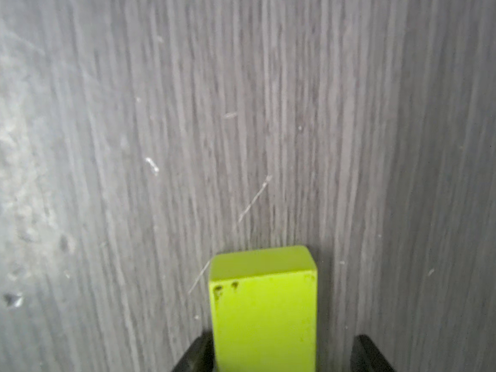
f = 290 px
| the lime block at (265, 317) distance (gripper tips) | 0.028 m. |
